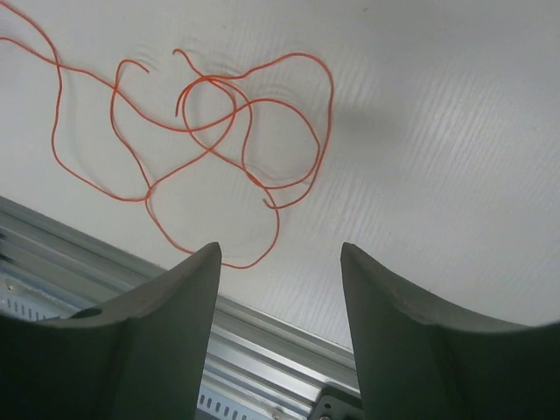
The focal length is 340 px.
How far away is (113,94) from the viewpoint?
0.29m

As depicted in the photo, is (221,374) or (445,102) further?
(221,374)

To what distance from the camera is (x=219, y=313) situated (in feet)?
1.12

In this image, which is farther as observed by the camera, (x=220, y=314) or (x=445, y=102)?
(x=220, y=314)

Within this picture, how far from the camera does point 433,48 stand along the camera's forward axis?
0.21 metres

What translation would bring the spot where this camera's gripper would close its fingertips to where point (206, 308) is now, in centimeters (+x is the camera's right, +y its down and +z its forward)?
(-2.5, 1.6, -2.7)

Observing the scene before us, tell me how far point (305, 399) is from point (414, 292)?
0.31m

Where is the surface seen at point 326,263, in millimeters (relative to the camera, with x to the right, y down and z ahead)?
(38, 41, 287)

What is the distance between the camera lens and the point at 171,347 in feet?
0.28

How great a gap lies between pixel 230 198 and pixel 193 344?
19.3 cm

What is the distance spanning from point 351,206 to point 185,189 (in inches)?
5.64

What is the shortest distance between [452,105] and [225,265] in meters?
0.22

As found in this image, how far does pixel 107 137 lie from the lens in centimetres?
30.4

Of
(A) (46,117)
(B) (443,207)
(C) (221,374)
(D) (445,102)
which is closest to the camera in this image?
(D) (445,102)

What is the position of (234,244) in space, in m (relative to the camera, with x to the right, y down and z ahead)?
(-0.042, 0.027, 0.306)

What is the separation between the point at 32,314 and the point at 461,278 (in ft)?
1.59

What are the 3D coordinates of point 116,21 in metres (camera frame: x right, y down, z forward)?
(-0.129, -0.152, 0.265)

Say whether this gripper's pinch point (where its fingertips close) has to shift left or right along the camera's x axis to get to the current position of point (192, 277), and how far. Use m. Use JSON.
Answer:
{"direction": "left", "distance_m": 0.025}

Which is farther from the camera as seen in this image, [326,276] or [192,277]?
[326,276]

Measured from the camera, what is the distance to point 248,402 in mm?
370

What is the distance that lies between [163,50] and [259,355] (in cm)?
28.9

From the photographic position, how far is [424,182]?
243 millimetres

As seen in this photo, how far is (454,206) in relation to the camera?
24.3cm

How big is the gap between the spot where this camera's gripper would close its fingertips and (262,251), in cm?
15.2

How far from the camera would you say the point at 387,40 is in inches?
8.64

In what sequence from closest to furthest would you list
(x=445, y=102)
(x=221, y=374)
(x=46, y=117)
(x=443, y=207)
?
1. (x=445, y=102)
2. (x=443, y=207)
3. (x=46, y=117)
4. (x=221, y=374)

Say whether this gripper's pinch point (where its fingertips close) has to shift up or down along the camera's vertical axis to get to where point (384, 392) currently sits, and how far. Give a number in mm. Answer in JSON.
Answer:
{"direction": "down", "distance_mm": 28}
